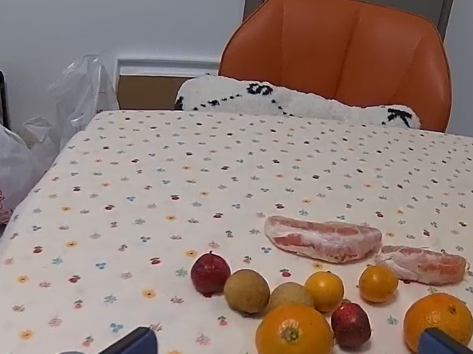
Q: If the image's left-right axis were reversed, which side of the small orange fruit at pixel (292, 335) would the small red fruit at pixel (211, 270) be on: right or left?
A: right
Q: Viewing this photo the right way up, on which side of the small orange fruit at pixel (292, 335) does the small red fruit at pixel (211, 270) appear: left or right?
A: left
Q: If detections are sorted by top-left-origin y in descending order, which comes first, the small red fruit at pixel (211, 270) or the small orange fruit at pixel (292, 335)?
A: the small orange fruit
